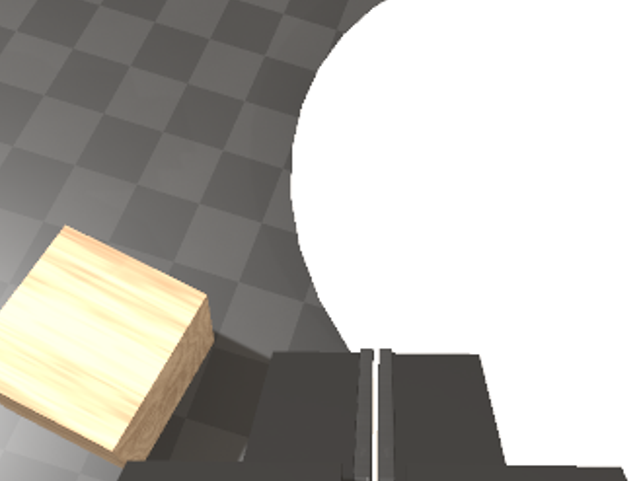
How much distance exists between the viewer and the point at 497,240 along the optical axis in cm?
25.0

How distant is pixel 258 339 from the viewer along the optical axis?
0.24 meters

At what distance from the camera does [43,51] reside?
0.893 ft

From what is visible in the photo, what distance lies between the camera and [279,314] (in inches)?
9.49

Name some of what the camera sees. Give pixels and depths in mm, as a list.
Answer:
- cube (94,347): 192 mm
- plate (585,221): 255 mm

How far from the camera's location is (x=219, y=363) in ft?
0.77

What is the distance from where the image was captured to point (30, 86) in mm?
266

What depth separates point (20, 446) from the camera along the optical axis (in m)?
0.22
